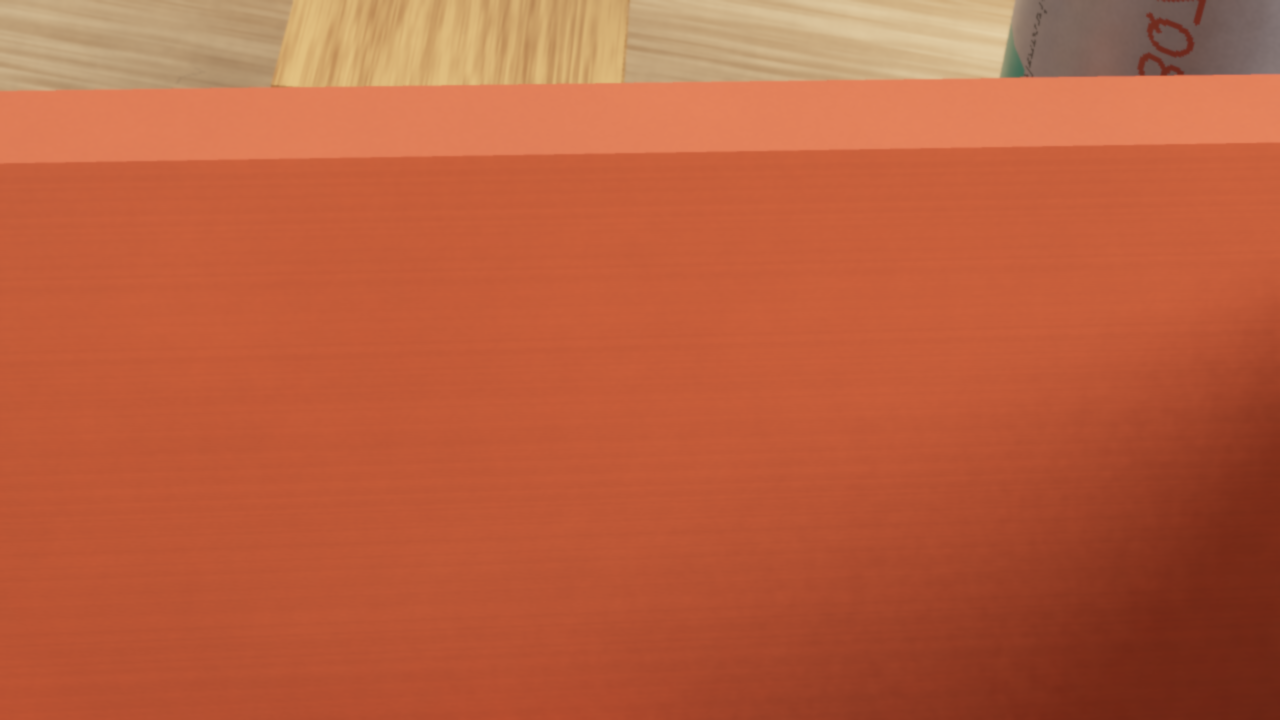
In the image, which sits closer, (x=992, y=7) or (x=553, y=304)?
(x=553, y=304)

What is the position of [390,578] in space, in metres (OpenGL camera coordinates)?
(-0.033, -0.029, -0.307)

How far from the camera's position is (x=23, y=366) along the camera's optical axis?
27.5 centimetres

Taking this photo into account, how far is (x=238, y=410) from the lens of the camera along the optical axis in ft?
0.929

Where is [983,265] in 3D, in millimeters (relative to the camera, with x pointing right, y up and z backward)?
(42, 11, -279)

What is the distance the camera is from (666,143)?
0.263m

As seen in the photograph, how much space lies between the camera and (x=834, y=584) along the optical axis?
1.041ft

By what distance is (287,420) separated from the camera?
0.936 ft

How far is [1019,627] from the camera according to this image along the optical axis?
0.328m

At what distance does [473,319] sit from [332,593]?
0.053 m

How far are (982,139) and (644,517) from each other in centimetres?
7.1

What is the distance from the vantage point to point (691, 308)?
27.9 cm

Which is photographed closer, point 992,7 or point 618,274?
point 618,274

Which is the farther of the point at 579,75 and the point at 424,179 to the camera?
the point at 579,75

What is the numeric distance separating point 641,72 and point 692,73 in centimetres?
1.1

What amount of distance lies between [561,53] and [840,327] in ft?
0.378

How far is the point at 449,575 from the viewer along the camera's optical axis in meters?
0.308

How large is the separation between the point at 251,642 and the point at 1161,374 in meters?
0.127

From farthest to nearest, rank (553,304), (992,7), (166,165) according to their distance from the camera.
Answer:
(992,7)
(553,304)
(166,165)

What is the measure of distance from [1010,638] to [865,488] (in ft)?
0.135

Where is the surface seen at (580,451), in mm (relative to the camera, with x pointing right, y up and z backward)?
(-8, -12, -294)

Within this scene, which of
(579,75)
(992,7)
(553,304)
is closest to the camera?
(553,304)

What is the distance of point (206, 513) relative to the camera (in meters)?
0.295
